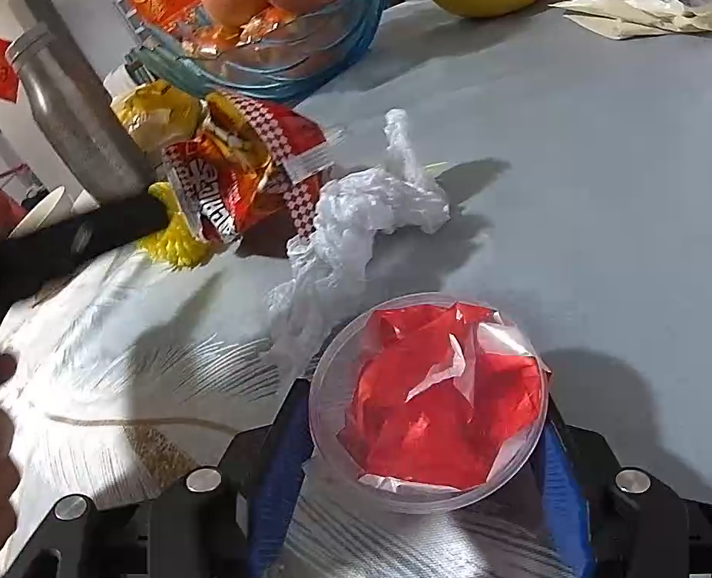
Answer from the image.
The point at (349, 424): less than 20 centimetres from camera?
yes

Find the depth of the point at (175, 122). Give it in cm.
approximately 46.7 centimetres

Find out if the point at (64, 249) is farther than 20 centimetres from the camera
no

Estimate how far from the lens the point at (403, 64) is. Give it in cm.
approximately 35.5 centimetres

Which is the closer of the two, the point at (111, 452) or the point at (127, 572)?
the point at (127, 572)

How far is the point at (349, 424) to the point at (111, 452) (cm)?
approximately 16.2 centimetres

